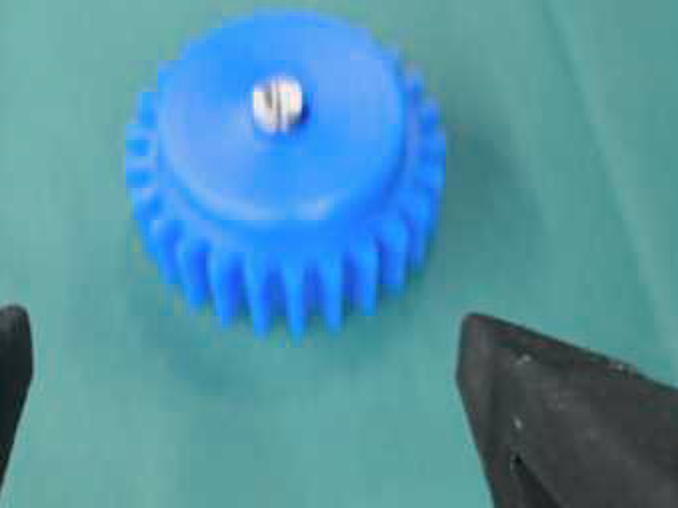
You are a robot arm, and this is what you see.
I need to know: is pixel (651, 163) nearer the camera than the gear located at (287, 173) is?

no

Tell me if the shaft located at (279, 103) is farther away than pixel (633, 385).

yes

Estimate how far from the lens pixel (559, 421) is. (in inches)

5 inches

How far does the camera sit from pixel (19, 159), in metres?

0.35 metres

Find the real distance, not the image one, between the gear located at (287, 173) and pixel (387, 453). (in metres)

0.07 metres

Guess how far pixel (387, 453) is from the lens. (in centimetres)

31 centimetres

